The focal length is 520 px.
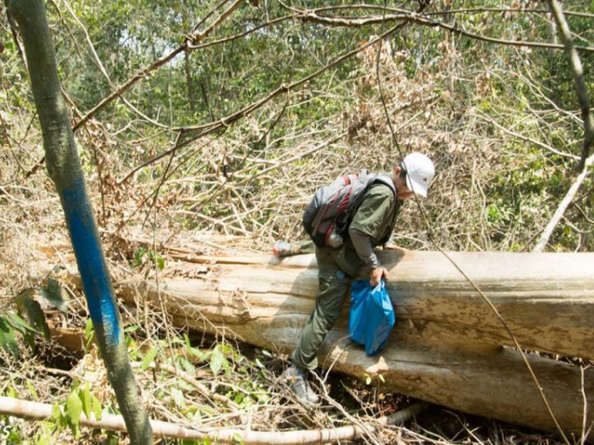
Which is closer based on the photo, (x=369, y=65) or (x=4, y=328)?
(x=4, y=328)

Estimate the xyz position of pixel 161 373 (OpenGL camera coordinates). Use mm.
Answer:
(-1044, -1168, -4012)

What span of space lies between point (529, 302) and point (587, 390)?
824 mm

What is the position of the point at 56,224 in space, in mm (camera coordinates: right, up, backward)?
(-2222, -21, -4806)

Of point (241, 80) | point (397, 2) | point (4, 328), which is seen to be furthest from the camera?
point (241, 80)

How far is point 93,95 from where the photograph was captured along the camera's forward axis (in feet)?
43.4

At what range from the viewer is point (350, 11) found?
8.98 m

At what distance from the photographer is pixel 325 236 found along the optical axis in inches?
151

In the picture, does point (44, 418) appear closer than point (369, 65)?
Yes

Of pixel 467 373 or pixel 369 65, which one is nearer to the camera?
pixel 467 373

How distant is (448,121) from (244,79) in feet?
19.9

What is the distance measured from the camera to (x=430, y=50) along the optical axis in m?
7.73

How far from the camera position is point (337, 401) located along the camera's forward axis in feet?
13.9

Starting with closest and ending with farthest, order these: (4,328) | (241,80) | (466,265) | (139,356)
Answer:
(4,328)
(466,265)
(139,356)
(241,80)

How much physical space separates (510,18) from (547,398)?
4022mm

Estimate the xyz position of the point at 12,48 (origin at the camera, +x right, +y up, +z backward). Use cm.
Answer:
(-328, 201, -599)

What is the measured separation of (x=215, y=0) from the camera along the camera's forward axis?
36.2 feet

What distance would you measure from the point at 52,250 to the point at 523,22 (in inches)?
274

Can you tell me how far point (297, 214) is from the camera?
5923mm

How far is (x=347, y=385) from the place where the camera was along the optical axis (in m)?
4.25

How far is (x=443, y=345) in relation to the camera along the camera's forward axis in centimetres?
385

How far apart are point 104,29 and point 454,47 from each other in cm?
946

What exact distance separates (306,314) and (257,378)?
664 mm
